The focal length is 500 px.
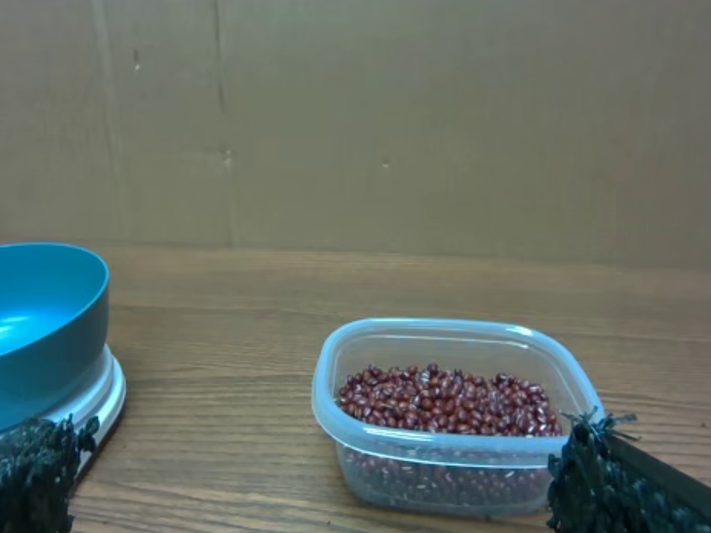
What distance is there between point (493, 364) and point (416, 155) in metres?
0.306

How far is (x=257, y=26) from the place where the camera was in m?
0.534

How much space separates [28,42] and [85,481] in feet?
1.672

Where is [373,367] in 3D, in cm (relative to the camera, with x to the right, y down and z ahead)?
(1.2, 7.1, 35.2)

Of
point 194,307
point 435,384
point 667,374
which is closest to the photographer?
point 435,384

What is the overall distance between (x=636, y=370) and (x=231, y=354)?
13.52 inches

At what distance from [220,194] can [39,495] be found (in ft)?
1.848

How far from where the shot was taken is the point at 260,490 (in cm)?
30.4

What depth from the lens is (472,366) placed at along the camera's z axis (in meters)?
0.353

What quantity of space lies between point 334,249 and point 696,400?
0.396 meters

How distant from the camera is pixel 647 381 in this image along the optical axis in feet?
1.370

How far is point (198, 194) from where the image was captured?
0.615 meters

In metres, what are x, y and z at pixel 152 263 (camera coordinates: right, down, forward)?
(-0.246, -0.004, 0.589)

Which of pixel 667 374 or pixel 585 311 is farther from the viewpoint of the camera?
pixel 585 311

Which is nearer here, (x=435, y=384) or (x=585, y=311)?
(x=435, y=384)

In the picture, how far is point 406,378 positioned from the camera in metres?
0.341

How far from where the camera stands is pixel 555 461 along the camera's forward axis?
24.8 cm

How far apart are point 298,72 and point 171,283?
0.903 feet

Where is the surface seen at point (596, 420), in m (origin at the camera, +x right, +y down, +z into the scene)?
(0.127, 0.081, 0.271)

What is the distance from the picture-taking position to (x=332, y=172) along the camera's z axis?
598 mm

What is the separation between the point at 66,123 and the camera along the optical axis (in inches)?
23.01

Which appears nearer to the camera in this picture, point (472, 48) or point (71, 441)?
point (71, 441)

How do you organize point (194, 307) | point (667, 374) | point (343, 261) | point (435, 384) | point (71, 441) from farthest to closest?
point (343, 261) → point (194, 307) → point (667, 374) → point (435, 384) → point (71, 441)
